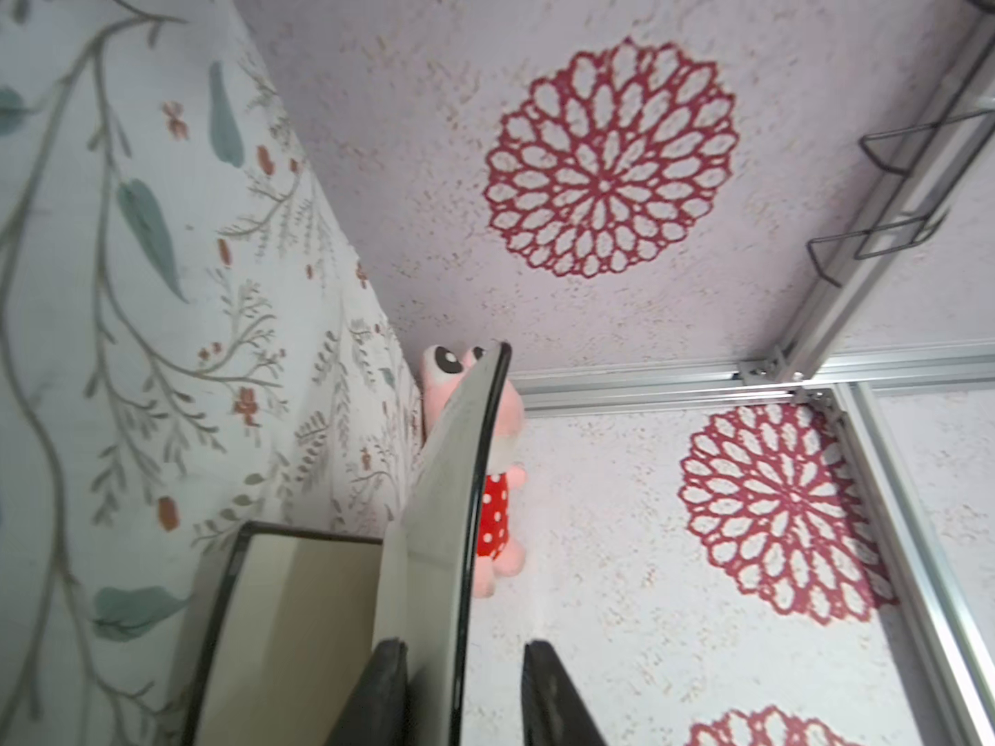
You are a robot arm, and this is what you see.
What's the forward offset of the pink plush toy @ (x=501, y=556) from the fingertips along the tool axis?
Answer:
Approx. 26.4 centimeters
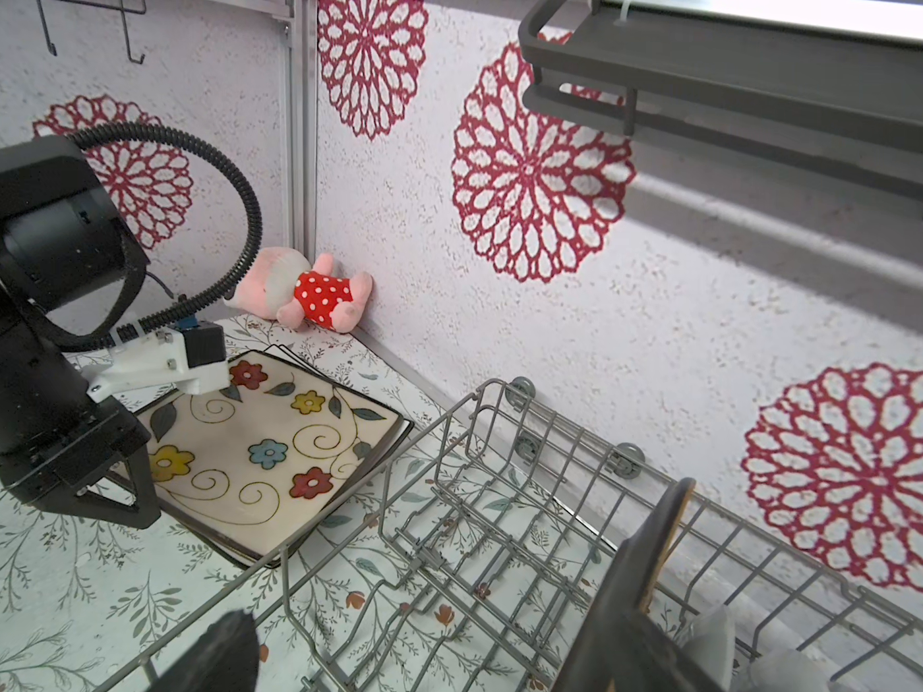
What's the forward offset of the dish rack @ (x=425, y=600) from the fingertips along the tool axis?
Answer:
Approx. 19.5 centimeters
